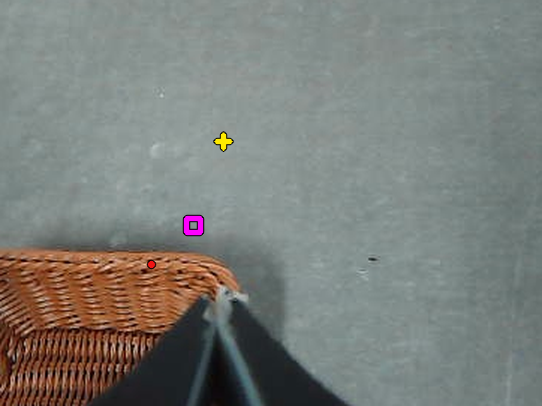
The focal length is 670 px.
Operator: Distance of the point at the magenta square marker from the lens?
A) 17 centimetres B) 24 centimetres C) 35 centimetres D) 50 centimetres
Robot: D) 50 centimetres
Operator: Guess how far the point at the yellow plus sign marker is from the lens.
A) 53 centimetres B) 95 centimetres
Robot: A) 53 centimetres
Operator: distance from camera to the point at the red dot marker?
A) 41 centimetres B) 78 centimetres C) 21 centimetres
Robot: A) 41 centimetres
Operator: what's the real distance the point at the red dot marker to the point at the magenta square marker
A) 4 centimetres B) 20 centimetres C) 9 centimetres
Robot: C) 9 centimetres
